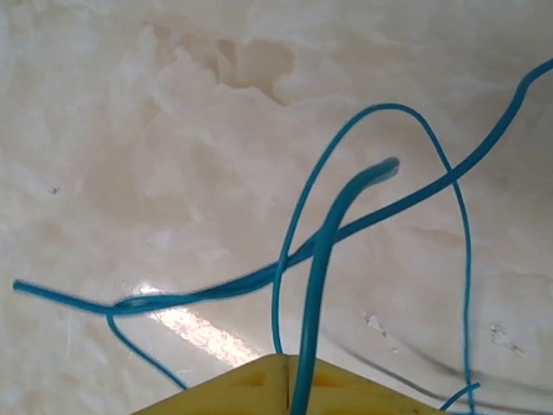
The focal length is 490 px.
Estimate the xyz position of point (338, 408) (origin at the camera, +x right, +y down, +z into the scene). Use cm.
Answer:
(0.9, 2.9, 7.2)

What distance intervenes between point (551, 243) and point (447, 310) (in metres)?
0.049

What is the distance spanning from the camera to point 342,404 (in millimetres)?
72

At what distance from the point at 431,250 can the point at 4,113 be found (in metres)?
0.236

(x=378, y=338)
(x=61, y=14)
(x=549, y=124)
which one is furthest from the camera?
(x=61, y=14)

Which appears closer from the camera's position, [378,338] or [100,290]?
[378,338]

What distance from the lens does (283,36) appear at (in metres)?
0.224

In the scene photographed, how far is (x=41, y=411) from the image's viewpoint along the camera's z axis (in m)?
0.267

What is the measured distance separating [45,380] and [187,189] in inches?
5.19

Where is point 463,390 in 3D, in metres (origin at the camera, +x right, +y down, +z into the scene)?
(0.078, 0.076, 0.204)

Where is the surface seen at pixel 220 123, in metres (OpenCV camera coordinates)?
(-0.026, -0.040, 0.234)

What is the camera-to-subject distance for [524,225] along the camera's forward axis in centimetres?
19.6

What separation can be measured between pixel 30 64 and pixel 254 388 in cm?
25.3

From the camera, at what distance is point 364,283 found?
0.215m

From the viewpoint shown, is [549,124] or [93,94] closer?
[549,124]

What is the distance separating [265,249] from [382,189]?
6.0 cm

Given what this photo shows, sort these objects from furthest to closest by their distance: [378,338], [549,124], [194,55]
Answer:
[194,55] → [378,338] → [549,124]

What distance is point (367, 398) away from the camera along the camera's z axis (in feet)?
0.242

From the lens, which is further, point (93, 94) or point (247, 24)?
point (93, 94)

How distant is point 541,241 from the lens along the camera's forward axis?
0.194 m

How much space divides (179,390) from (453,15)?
0.699 ft

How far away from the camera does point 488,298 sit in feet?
0.657

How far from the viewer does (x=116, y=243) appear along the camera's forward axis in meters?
0.252
